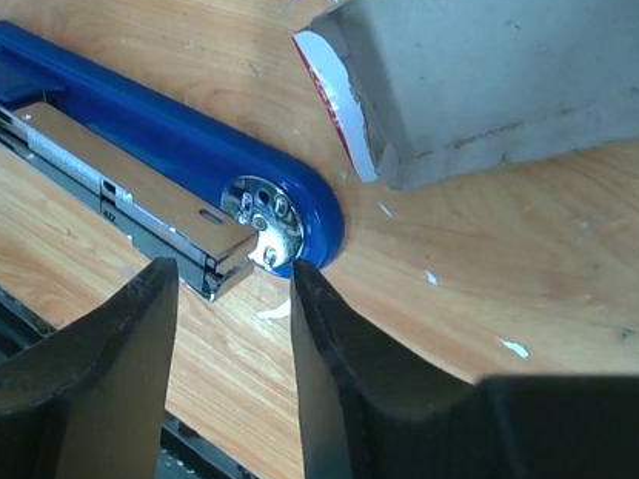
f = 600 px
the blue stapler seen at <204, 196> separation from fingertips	3 centimetres
